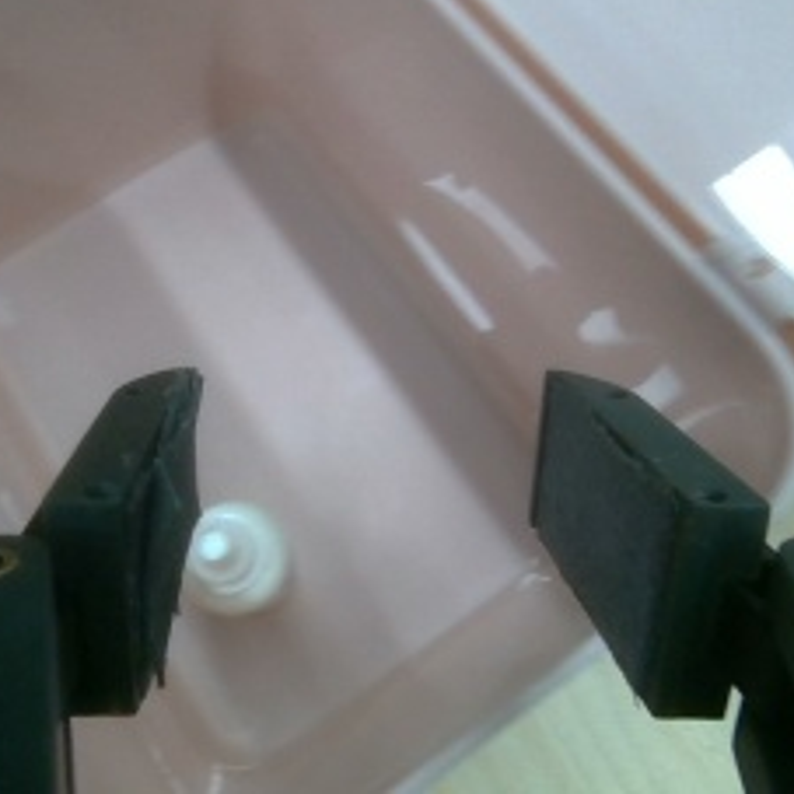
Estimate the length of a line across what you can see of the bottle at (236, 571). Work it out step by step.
True size ≈ 3.1 cm
Edges: (236, 501), (236, 613)
Size in the image = 613 - 501 = 112 px
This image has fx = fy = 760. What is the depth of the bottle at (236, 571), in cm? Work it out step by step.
Depth = focal length × true size / size in the image = 760 × 3.1 / 112 = 21.0 cm
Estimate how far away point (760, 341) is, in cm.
14.4
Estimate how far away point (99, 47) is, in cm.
23.7
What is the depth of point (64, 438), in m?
0.273
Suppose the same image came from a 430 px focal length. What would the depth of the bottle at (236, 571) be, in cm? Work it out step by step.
Depth = focal length × true size / size in the image = 430 × 3.1 / 112 = 11.9 cm
